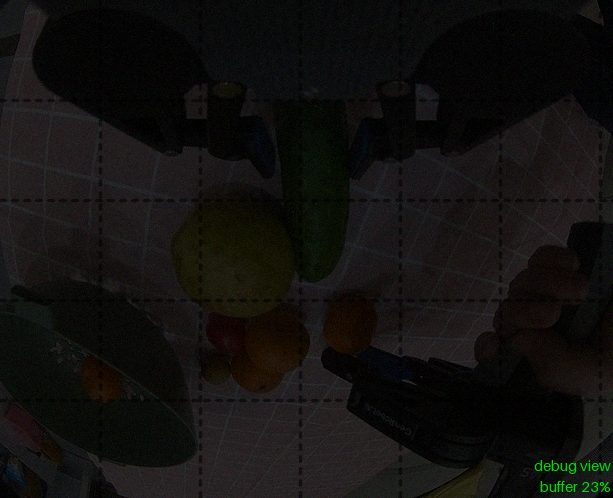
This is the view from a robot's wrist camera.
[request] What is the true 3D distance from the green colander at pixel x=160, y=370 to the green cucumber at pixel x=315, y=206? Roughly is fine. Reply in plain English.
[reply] From the green colander at pixel x=160, y=370 to the green cucumber at pixel x=315, y=206 it is 5 inches.
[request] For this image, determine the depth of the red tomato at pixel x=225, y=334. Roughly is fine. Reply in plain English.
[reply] The camera sees the red tomato at pixel x=225, y=334 at a depth of 8 inches.
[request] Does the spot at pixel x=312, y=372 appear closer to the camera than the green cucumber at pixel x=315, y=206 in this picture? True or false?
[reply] false
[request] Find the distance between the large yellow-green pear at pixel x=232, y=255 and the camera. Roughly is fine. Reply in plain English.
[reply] The large yellow-green pear at pixel x=232, y=255 has a depth from the camera of 5 inches.
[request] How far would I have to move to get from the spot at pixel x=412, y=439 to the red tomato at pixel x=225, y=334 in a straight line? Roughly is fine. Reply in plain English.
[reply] Straight-line distance, the spot at pixel x=412, y=439 to the red tomato at pixel x=225, y=334: 6 inches.
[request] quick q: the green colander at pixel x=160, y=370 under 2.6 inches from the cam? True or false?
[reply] false
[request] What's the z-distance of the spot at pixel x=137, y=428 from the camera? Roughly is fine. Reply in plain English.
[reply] Seen from the camera, the spot at pixel x=137, y=428 lies at a depth of 8 inches.
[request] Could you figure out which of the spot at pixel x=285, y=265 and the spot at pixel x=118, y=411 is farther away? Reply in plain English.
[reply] Of the spot at pixel x=285, y=265 and the spot at pixel x=118, y=411, the one farther from the camera is the spot at pixel x=118, y=411.
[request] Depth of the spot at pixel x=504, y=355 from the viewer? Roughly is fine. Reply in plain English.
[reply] In this image, the depth of the spot at pixel x=504, y=355 is roughly 5 inches.
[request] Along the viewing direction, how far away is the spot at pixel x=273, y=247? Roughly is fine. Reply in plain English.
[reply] Seen from the camera, the spot at pixel x=273, y=247 lies at a depth of 5 inches.
